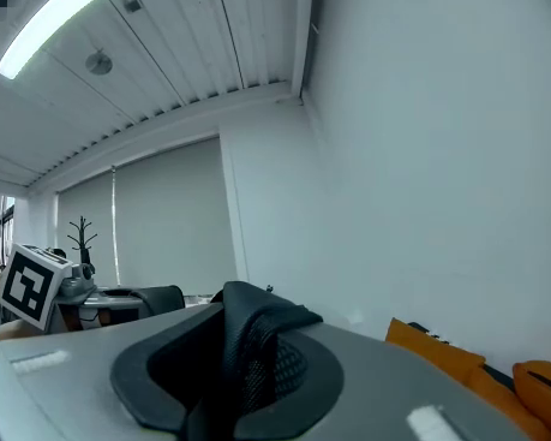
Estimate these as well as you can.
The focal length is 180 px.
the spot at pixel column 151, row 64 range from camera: 116.8 cm
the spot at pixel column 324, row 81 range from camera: 144.2 cm
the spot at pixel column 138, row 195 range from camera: 204.4 cm
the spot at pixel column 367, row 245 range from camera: 137.0 cm
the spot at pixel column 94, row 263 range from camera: 193.0 cm
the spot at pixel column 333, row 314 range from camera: 173.2 cm
